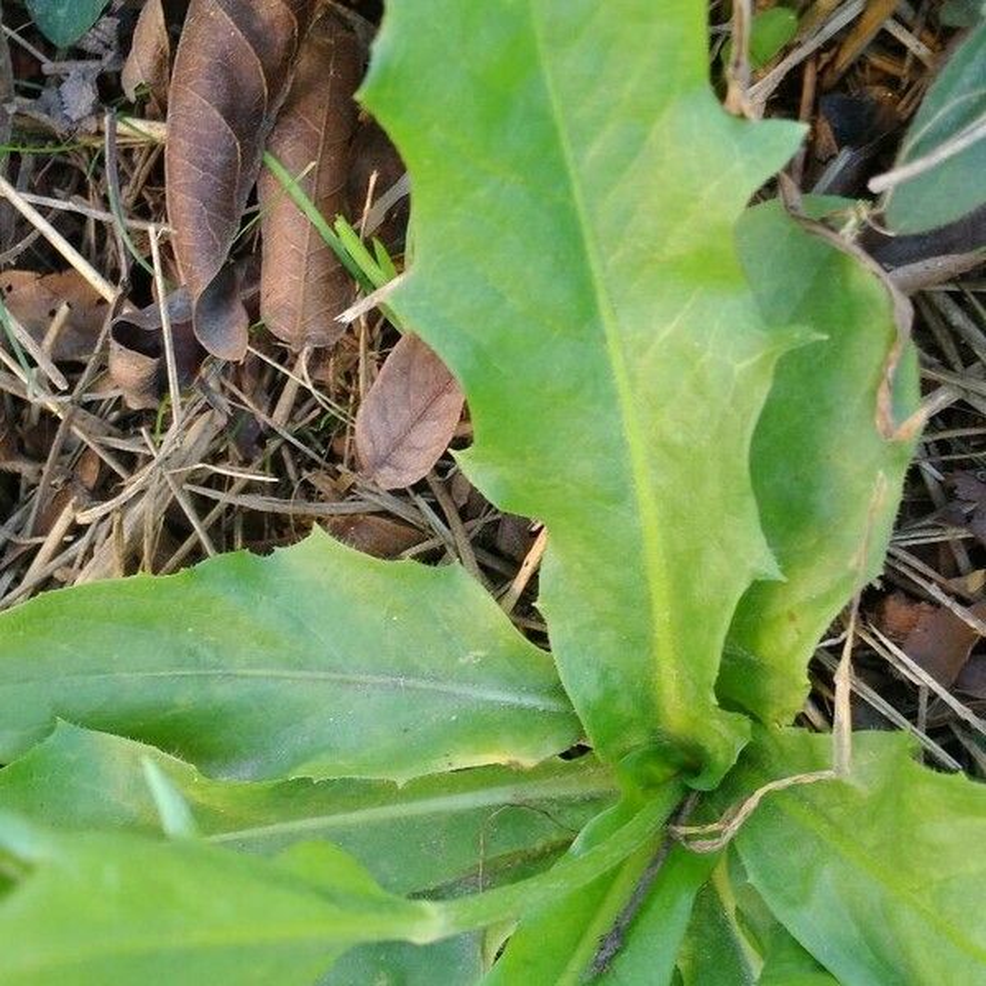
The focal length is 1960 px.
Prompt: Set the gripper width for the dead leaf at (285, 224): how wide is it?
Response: Best guess: 14 millimetres.

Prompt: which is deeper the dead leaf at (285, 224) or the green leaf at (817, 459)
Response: I'd go with the dead leaf.

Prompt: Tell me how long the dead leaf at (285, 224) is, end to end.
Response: My estimate is 53 millimetres.

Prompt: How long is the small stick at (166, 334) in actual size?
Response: around 33 millimetres

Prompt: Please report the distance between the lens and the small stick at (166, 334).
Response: About 320 millimetres from the camera.

